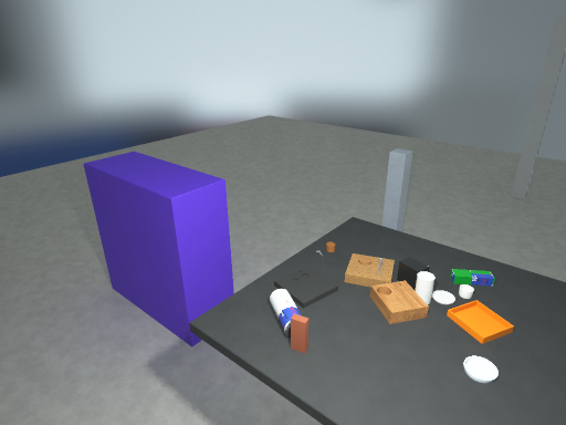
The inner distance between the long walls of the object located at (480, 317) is 0.090 metres.
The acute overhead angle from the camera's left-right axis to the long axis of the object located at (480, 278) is 8 degrees.
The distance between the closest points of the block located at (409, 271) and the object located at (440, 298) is 0.036 metres.
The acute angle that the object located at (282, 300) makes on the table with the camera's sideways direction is 72 degrees.
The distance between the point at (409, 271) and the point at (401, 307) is 0.144 metres.
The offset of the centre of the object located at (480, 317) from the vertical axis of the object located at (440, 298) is 0.106 metres.
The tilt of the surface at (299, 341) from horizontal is 90 degrees.
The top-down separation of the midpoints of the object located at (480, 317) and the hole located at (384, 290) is 0.228 metres.
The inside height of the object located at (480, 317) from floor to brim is 0.014 metres.
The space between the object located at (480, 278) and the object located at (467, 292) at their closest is 0.032 metres.
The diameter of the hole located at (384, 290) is 0.037 metres.
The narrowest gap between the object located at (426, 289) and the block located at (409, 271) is 0.015 metres.
